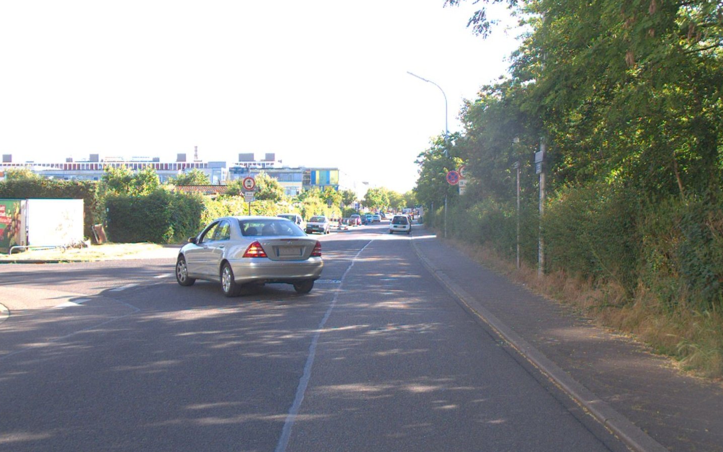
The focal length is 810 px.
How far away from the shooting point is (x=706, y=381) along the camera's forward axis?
699cm

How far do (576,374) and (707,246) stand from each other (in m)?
2.75

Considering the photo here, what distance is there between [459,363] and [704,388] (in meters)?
2.34

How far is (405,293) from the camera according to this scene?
14.7m

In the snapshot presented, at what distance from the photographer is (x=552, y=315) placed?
11.4 meters

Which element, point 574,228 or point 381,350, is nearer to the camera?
point 381,350

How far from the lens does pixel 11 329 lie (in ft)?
35.0

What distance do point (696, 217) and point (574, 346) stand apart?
6.73 feet

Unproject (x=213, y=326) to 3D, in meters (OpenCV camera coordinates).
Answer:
(-1.92, 1.24, 10.62)

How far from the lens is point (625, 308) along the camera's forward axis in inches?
420

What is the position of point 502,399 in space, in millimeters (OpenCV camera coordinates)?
(1157, 1357, 6628)

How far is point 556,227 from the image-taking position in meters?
15.4

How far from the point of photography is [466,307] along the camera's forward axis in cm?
1268

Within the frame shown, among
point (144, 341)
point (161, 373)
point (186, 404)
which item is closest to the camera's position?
point (186, 404)

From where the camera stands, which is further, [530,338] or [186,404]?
[530,338]

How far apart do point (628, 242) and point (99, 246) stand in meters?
23.1

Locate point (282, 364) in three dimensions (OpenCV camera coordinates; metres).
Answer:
(-0.78, 1.30, 8.01)

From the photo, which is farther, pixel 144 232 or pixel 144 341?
pixel 144 232

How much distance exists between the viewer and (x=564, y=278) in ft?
49.1

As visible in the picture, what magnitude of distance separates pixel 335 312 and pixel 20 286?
27.4 ft

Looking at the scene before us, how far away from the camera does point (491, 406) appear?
6.41 m

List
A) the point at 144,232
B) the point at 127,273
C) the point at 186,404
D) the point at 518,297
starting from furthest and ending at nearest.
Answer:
the point at 144,232 → the point at 127,273 → the point at 518,297 → the point at 186,404

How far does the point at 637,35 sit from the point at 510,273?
477 inches
